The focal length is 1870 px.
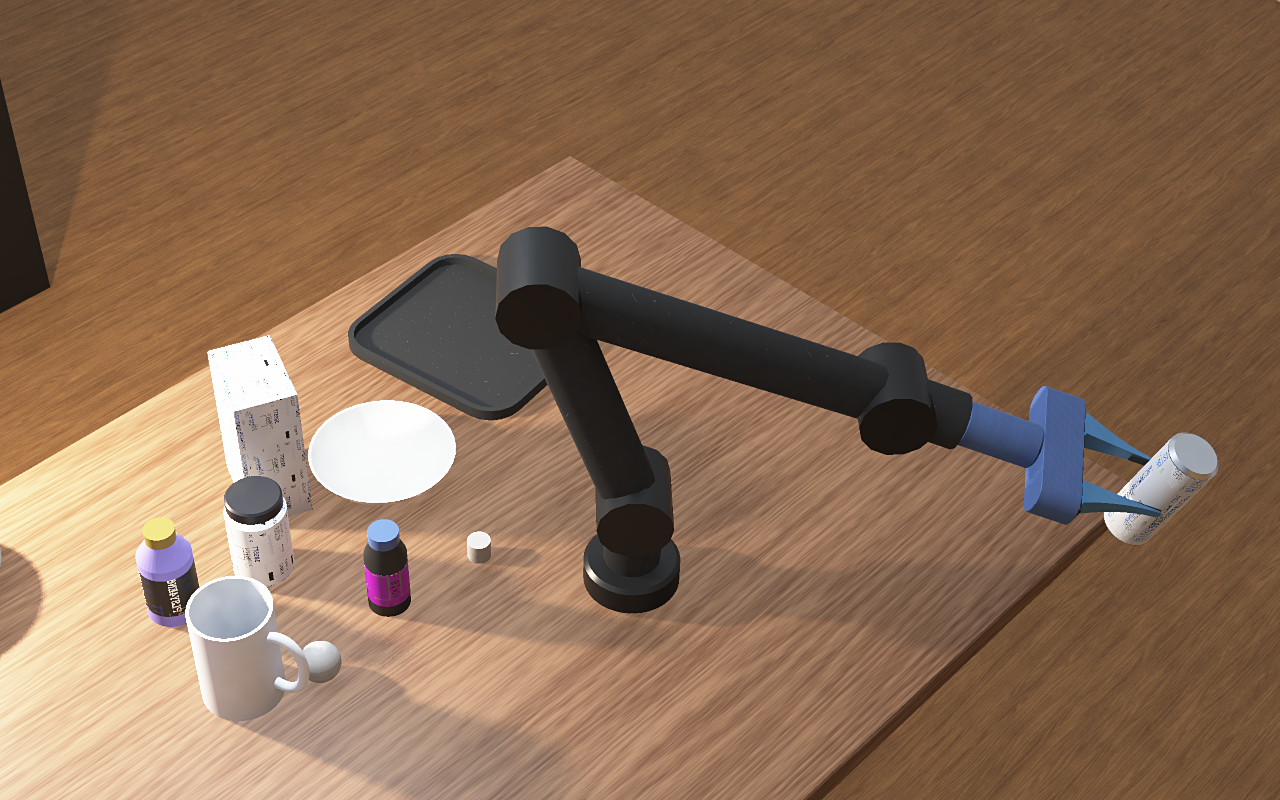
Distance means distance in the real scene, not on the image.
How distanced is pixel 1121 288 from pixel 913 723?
109.0 cm

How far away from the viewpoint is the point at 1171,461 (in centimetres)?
176.5

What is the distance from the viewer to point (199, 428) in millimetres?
2030

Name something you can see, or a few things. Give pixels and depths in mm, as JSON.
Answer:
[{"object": "bowl", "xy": [382, 452], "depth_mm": 2005}, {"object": "ball", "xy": [322, 661], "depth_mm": 1753}]

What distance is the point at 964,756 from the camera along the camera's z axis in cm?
259.0

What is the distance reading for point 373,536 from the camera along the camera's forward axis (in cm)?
178.3

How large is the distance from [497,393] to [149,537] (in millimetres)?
461

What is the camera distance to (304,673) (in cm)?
170.8

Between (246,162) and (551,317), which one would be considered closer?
(551,317)

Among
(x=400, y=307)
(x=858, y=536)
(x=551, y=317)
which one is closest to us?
(x=551, y=317)

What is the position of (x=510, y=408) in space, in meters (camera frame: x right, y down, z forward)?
(-0.142, 0.009, 2.050)

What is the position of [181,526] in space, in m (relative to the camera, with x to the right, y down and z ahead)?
(-0.471, 0.130, 1.923)

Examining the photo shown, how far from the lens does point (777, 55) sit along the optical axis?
3.896 meters

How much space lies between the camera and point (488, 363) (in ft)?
6.942

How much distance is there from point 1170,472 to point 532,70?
2304 mm

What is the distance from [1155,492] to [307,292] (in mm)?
1863

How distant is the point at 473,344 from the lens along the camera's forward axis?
2.139 meters

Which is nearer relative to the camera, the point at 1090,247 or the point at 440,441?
the point at 440,441
